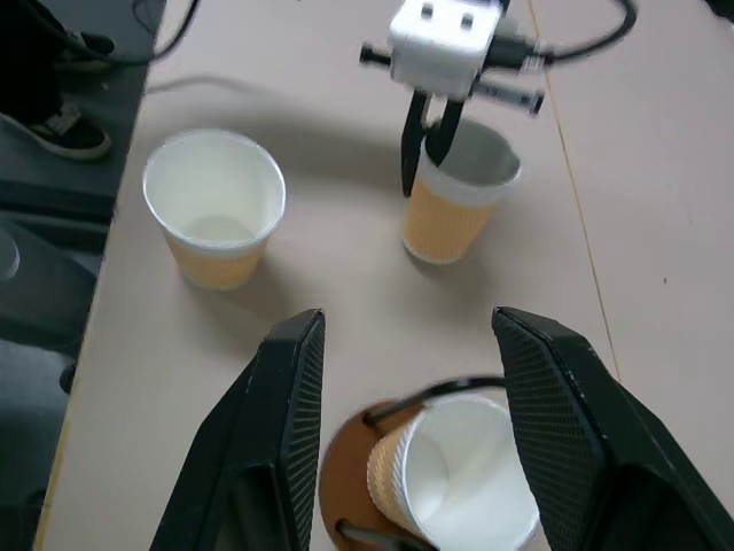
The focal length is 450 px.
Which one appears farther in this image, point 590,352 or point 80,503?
point 80,503

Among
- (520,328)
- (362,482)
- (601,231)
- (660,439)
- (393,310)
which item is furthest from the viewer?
(601,231)

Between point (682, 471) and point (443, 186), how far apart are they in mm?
244

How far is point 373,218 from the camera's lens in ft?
1.196

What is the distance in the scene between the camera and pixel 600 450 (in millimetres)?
62

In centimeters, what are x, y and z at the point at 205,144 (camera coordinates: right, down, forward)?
(-8.8, -7.5, 25.8)

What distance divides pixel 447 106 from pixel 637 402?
0.776 feet

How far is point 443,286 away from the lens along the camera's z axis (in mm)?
360

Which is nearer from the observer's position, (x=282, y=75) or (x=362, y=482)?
(x=362, y=482)

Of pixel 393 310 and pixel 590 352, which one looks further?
pixel 393 310

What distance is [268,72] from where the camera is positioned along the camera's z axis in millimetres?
391

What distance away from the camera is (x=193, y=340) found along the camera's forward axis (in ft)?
0.951

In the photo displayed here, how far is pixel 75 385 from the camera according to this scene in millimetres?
262

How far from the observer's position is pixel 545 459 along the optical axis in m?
0.077

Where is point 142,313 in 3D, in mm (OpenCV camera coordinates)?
(-138, 24, 287)

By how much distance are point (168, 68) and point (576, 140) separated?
397 millimetres

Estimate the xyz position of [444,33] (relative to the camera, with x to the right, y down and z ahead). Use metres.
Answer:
(0.041, -0.118, 0.219)

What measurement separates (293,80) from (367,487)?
1.078 feet

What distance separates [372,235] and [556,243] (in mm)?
178

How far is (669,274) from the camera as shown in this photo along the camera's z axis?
43.8 centimetres

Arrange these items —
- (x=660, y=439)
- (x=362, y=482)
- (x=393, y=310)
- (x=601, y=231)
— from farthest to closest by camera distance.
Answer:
1. (x=601, y=231)
2. (x=393, y=310)
3. (x=362, y=482)
4. (x=660, y=439)

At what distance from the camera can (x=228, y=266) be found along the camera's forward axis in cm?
26.8
